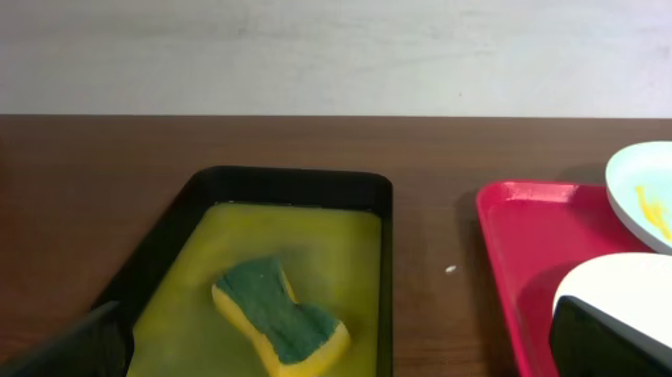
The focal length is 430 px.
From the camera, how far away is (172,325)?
11.99 inches

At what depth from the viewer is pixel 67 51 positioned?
23.53 inches

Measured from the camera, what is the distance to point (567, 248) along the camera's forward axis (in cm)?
36.7

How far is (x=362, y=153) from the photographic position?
1.731 ft

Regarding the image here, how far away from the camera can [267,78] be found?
0.60 meters

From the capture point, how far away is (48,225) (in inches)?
16.18

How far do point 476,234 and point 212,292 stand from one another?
23.4cm

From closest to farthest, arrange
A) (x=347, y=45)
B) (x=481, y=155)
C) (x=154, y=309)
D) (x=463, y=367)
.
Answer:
(x=463, y=367)
(x=154, y=309)
(x=481, y=155)
(x=347, y=45)

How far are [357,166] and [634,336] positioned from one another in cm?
42.8

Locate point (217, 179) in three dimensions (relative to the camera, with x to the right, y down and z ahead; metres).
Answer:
(-0.114, -0.009, 0.416)

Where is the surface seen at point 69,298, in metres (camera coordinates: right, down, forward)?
(-0.204, 0.084, 0.330)

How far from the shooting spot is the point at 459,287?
1.102 ft

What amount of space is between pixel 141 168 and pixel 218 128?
0.419 feet

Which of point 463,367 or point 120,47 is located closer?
point 463,367

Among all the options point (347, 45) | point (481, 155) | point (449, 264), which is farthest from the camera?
point (347, 45)

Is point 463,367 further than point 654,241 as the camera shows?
No

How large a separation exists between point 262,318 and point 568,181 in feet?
1.21

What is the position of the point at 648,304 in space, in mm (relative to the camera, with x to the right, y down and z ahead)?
(231, 85, 310)

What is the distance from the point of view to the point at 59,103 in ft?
2.10

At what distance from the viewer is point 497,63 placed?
0.57 metres

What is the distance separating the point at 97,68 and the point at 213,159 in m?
0.25

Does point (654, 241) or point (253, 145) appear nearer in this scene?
point (654, 241)

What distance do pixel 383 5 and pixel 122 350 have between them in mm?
534
